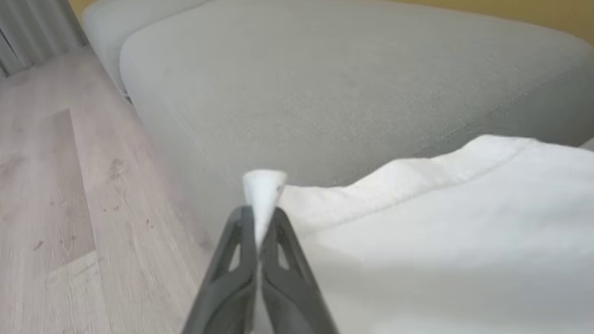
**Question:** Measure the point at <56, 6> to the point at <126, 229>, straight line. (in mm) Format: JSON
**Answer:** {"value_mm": 2594}

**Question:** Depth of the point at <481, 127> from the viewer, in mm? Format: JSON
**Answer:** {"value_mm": 484}

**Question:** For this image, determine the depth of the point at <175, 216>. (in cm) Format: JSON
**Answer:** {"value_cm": 99.0}

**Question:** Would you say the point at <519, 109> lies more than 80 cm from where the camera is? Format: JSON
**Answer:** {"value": false}

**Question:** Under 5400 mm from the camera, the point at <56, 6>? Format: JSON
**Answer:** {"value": true}

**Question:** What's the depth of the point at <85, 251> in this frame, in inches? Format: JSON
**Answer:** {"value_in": 37.0}

